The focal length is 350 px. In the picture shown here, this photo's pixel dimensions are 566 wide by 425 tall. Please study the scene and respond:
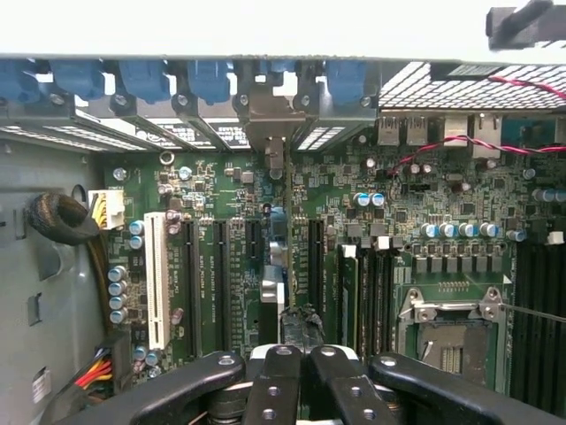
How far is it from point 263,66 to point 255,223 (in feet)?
0.410

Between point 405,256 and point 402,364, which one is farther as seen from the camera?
point 405,256

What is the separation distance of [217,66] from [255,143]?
7.8cm

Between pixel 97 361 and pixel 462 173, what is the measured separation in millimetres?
254

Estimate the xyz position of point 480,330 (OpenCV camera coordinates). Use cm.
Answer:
(13.6, 7.8, 23.7)

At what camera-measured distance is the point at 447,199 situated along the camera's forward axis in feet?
0.756

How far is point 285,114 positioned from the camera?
11.6 cm

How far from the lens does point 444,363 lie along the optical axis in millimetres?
238

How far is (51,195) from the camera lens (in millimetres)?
168

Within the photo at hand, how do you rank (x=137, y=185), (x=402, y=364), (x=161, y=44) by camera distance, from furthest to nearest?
(x=137, y=185) > (x=402, y=364) > (x=161, y=44)

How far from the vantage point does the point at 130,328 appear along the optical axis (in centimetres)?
22.6

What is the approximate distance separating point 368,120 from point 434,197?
0.134 m

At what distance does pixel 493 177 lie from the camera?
0.758 feet

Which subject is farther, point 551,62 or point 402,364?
point 402,364

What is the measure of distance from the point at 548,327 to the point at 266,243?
0.205m

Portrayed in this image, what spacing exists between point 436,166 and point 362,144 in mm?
52

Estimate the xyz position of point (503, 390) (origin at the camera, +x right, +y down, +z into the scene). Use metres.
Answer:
(0.156, 0.122, 0.242)

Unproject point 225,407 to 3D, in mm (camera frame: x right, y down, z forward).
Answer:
(-15, 51, 92)

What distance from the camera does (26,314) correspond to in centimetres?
16.1

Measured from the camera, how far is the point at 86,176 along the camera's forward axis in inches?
8.38

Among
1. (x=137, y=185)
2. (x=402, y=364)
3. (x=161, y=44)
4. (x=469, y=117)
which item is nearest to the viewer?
(x=161, y=44)

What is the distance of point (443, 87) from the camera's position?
148mm

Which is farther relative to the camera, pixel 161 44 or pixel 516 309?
pixel 516 309
